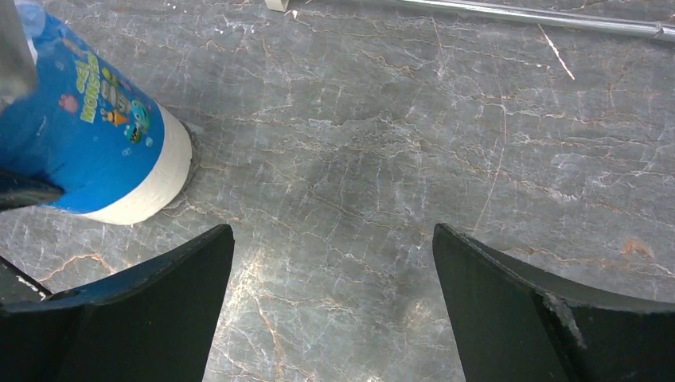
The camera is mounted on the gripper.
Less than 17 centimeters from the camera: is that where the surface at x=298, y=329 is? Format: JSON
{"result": false}

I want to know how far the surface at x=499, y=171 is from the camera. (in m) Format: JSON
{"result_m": 0.267}

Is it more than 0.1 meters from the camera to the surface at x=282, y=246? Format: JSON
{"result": true}

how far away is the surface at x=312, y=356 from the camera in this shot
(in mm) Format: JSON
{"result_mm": 268}

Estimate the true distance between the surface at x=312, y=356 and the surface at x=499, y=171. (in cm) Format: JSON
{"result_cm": 20.6}

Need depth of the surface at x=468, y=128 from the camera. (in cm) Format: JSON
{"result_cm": 27.5}

